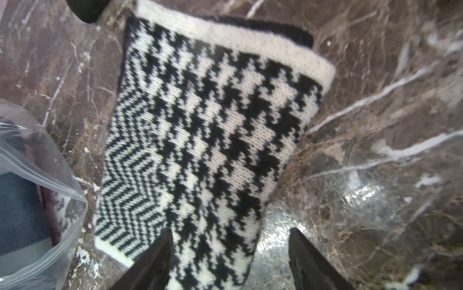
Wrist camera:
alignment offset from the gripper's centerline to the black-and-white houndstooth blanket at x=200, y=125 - 2 centimetres to the left, then 5 centimetres up
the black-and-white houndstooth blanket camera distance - 12 centimetres
